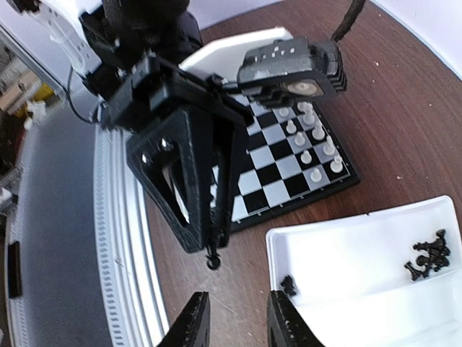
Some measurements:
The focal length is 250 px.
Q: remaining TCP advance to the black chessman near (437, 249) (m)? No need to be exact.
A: ~0.12m
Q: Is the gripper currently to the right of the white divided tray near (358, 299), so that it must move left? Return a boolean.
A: false
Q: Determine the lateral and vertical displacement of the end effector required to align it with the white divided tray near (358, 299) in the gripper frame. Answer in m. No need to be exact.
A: right 0.16m and down 0.18m
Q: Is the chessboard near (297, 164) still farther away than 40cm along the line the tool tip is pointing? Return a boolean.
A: false
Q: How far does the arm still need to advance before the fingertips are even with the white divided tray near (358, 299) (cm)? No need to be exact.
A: ~12cm
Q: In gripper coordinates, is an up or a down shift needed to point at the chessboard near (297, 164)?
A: down
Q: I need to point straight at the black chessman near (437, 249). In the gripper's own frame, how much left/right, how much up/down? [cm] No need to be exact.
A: right 28cm and down 11cm
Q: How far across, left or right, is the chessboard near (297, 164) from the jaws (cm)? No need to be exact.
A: right 9cm
